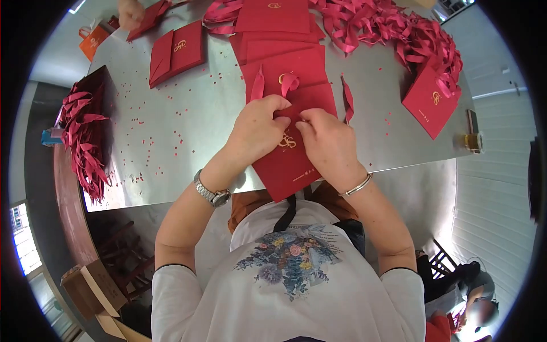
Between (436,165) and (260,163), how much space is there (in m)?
1.753

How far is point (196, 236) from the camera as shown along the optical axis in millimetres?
255

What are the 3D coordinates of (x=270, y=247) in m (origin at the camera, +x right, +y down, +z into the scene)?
(-0.010, 0.119, 0.289)

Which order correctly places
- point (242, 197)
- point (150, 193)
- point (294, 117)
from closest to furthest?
point (294, 117)
point (150, 193)
point (242, 197)

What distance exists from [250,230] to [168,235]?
0.646 feet

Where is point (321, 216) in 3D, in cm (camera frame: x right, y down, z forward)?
(10.5, 8.6, 39.5)

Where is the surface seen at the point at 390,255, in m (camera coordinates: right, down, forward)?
(0.201, 0.133, 0.238)

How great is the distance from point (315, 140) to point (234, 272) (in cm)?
22.1

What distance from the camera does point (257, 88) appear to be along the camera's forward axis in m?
0.263

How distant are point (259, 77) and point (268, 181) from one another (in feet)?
0.598

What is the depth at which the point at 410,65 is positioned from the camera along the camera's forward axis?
0.294 meters

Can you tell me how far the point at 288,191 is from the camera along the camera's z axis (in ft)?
1.025

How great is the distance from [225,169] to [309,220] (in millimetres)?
235

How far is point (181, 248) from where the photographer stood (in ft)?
0.766

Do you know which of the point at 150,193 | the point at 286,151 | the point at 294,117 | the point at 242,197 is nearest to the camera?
the point at 294,117

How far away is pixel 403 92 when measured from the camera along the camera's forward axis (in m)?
0.323

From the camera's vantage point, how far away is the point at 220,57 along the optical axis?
288 millimetres

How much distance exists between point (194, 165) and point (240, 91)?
0.555 feet

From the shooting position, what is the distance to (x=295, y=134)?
282mm

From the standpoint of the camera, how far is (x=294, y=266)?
0.249m

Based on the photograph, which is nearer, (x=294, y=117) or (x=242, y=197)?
(x=294, y=117)

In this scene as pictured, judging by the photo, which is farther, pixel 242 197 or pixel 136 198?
pixel 242 197
